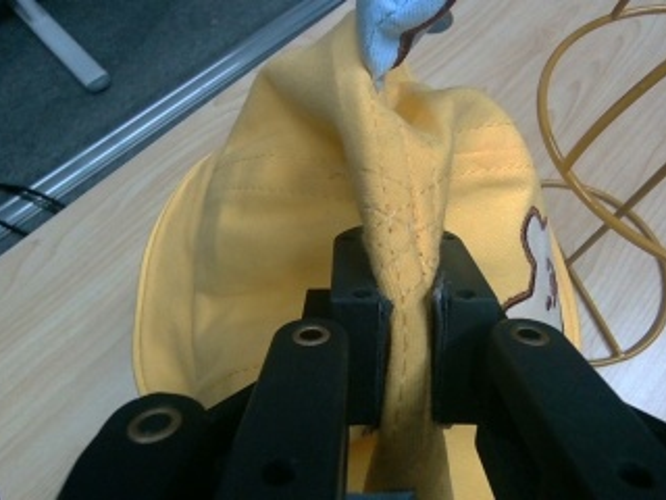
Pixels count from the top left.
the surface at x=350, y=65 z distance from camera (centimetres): 10.0
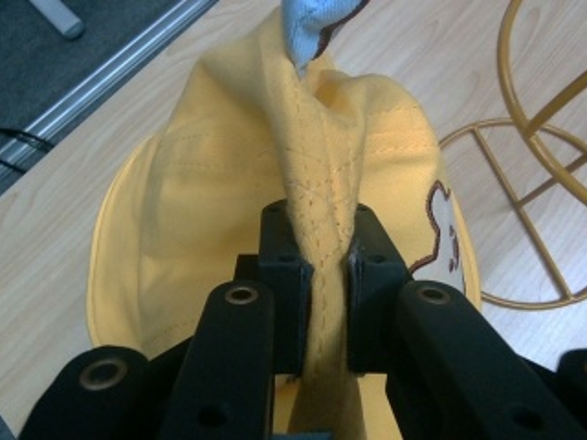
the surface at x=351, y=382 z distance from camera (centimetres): 8.5
